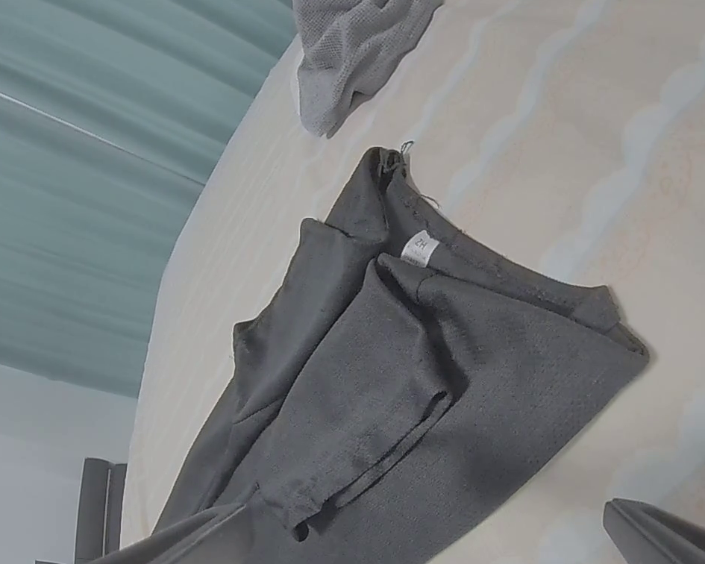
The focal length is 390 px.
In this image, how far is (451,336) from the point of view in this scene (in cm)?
15.8

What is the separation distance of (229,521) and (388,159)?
0.739 ft

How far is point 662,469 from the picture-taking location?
77mm

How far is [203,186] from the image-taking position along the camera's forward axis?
1.671 metres

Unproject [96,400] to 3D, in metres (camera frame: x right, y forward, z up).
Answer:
(-1.702, 2.268, -0.729)

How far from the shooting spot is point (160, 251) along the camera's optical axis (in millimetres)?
1821

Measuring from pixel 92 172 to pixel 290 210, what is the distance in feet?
5.232

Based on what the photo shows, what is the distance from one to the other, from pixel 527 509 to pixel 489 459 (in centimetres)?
2.2

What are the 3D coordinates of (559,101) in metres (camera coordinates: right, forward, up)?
(0.093, 0.155, 0.086)

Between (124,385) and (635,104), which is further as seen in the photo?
(124,385)

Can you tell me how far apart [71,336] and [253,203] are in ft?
7.039

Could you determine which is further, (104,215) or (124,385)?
(124,385)

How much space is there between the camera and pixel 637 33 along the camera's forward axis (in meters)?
0.128

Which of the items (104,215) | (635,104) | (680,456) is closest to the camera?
(680,456)

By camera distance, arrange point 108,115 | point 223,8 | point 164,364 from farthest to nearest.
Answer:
point 108,115
point 223,8
point 164,364

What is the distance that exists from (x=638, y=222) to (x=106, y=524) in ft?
8.496

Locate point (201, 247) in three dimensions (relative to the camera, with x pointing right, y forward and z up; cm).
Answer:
(-32.3, 81.8, 7.6)

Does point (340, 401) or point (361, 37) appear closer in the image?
point (340, 401)

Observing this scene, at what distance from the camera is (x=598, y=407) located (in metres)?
0.100

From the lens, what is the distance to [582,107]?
0.143m

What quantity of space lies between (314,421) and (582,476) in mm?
151

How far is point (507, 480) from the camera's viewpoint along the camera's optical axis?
0.116 meters

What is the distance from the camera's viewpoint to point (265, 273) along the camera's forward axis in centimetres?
39.4
